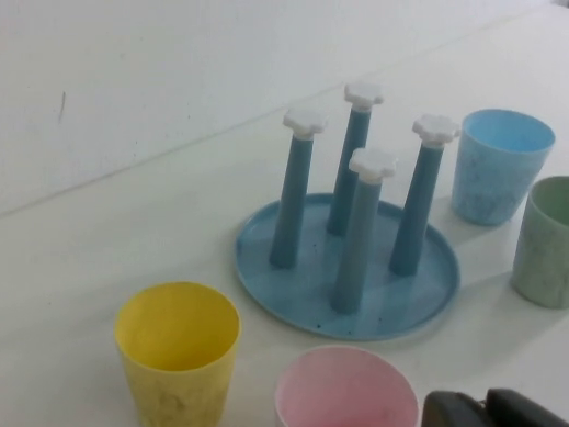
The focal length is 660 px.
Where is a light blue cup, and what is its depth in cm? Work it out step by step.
Position in the image: (504, 143)
Endpoints: (493, 225), (512, 111)
Span in the image = sqrt((512 - 493)**2 + (225 - 111)**2) = 116 px
Actual span ~ 10.6 cm
Depth = focal length * actual span / span in the image = 660 * 10.6 / 116 = 60.3 cm
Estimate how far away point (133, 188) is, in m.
0.679
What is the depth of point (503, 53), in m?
0.907
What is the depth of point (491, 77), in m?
0.854
